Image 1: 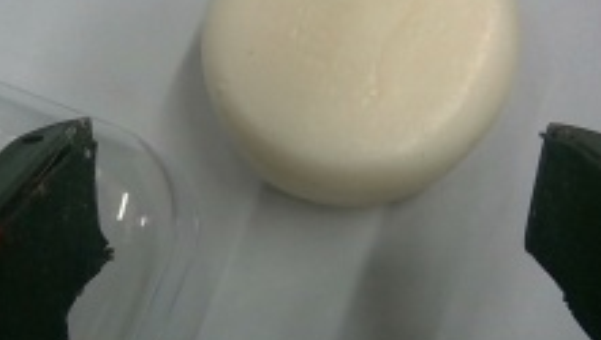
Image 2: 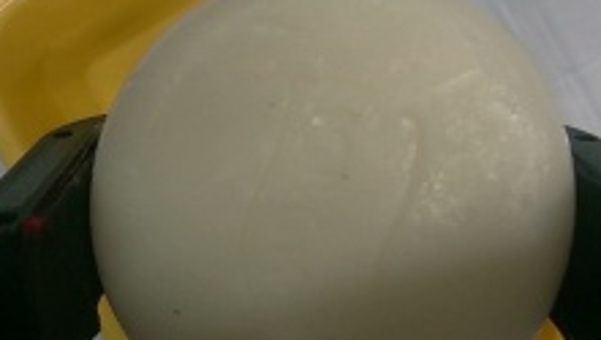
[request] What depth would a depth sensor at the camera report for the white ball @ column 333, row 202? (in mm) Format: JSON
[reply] {"answer_mm": 72}
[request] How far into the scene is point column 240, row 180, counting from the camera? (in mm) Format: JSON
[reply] {"answer_mm": 72}
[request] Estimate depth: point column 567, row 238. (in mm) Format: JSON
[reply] {"answer_mm": 81}
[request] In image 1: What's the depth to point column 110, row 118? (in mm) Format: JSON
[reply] {"answer_mm": 152}
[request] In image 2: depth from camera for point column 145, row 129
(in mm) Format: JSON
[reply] {"answer_mm": 74}
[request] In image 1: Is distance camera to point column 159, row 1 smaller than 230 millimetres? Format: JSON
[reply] {"answer": true}
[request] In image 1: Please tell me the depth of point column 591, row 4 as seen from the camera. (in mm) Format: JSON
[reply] {"answer_mm": 154}
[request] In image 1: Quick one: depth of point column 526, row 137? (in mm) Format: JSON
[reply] {"answer_mm": 148}
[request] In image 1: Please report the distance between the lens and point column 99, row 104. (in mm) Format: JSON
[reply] {"answer_mm": 153}
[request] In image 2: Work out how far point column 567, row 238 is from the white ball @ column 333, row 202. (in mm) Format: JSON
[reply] {"answer_mm": 33}
